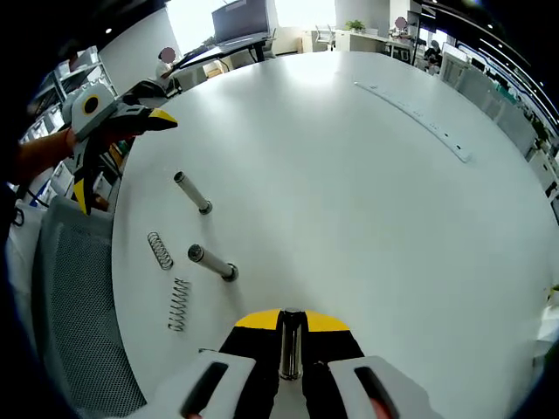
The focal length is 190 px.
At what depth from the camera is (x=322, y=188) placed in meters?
0.19

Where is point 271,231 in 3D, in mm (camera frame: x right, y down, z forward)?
(-16, 8, 175)

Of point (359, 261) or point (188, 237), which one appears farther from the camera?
point (188, 237)

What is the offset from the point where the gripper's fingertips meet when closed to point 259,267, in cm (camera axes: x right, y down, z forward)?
(-2.9, -2.2, 3.6)

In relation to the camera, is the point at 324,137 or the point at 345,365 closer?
the point at 345,365

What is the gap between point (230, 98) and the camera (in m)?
0.34

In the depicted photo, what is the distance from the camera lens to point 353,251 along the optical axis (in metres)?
0.16

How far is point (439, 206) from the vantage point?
0.17 m

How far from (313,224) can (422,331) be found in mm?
150

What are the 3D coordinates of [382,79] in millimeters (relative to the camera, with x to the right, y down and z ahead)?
(260, -395, 346)

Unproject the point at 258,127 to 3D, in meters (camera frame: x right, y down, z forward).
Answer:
(-0.045, -0.150, 0.260)

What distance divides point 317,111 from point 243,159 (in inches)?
6.08

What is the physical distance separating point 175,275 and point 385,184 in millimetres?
250

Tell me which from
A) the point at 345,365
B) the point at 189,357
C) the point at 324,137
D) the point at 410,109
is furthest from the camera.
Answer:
the point at 410,109

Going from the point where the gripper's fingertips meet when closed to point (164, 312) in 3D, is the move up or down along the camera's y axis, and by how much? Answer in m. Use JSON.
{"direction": "down", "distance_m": 0.032}

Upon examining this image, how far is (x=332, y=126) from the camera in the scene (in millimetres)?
243

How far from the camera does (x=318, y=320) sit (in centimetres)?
9.2

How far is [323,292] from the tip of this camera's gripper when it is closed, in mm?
32

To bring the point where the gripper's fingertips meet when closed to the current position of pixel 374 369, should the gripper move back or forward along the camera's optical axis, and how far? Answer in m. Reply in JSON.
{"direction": "back", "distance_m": 0.080}

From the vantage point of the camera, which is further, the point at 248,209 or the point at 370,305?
the point at 248,209

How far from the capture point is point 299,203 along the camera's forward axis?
0.19 meters

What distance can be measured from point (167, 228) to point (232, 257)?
0.336 feet

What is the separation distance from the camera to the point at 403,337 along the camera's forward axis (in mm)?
115

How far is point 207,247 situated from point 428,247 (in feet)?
0.74

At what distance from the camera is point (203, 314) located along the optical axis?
14.4 cm

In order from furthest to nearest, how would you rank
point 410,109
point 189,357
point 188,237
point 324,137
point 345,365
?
point 410,109, point 324,137, point 188,237, point 189,357, point 345,365

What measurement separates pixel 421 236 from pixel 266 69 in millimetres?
607
